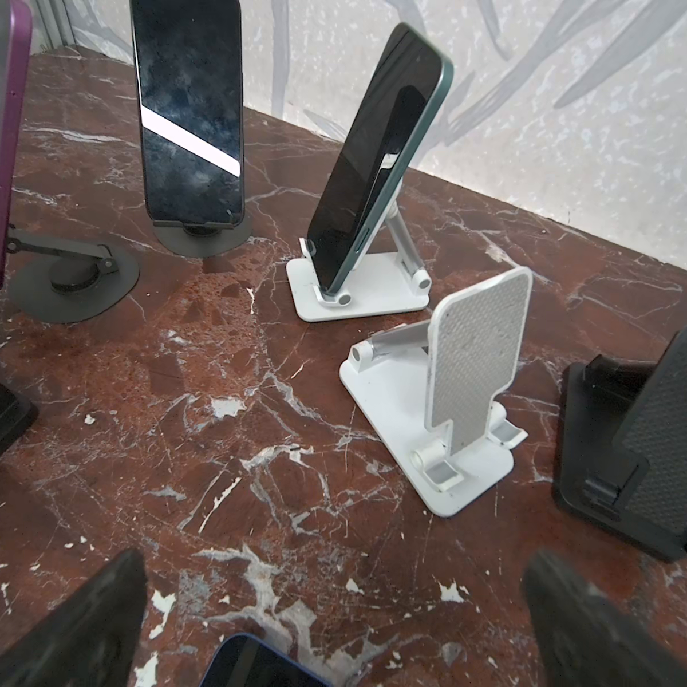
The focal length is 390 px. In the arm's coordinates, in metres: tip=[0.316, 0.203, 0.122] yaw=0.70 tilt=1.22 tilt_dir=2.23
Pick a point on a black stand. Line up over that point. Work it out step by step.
Black stand: at (79, 277)
Where the gripper would land: (312, 643)
Gap right in the image ≈ -0.182 m
Gap up in the image ≈ 0.202 m
Image right, in the arm's axes = (cos(yaw), sin(yaw)) = (cos(0.70), sin(0.70)) = (0.765, 0.644)
Image up, in the arm's axes = (-sin(yaw), cos(yaw)) = (-0.644, 0.765)
Move = gap right × image right + gap up × image up = -0.182 × (0.765, 0.644) + 0.202 × (-0.644, 0.765) = (-0.269, 0.037) m
Goal = tip + move = (0.316, 0.203) + (-0.269, 0.037) = (0.047, 0.240) m
Length of the move = √((-0.269)² + 0.037²) = 0.272 m
Lined up before moving (within 0.02 m)? 0.272 ≥ 0.02, so no
